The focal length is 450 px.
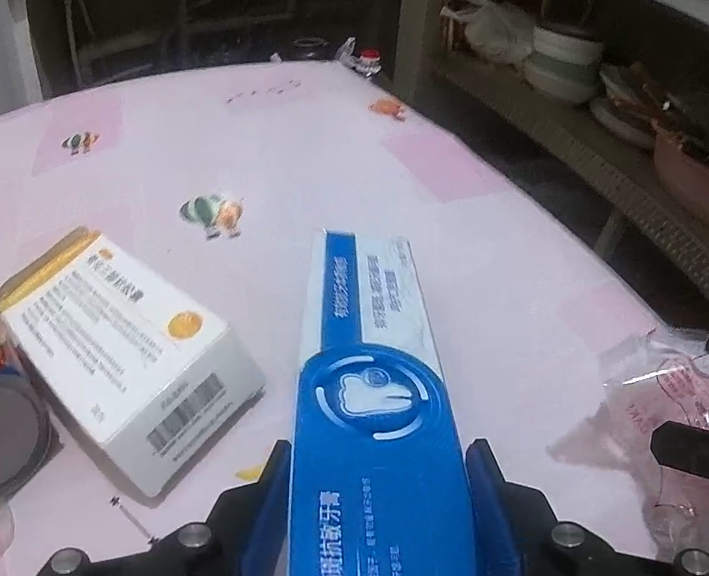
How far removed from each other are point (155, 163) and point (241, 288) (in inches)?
6.56

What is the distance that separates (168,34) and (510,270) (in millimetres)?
1462

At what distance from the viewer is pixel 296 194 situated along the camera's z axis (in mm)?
291

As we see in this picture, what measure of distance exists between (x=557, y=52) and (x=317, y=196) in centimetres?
74.3

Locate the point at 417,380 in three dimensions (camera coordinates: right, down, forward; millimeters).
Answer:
(19, 28, 132)

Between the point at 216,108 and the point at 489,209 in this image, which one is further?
the point at 216,108

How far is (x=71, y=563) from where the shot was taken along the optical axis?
5.9cm

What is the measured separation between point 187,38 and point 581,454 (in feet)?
5.00

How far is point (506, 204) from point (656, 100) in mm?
498

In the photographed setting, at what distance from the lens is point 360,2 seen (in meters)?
1.32

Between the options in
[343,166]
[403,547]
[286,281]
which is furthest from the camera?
[343,166]

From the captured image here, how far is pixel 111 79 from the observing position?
129.9cm

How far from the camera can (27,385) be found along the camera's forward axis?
13.8 cm

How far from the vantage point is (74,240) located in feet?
0.68

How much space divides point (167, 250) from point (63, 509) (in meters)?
0.15

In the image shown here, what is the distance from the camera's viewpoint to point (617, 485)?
155 mm

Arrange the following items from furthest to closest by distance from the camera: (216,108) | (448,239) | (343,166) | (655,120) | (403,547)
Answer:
(655,120)
(216,108)
(343,166)
(448,239)
(403,547)

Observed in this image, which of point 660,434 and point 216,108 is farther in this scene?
point 216,108

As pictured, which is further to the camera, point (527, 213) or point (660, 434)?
point (527, 213)

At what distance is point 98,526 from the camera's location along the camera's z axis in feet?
0.44

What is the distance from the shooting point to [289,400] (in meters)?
0.18

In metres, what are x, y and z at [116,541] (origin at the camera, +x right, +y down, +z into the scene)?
(-0.092, 0.091, 0.131)

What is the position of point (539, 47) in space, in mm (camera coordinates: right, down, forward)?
(364, -507, 770)
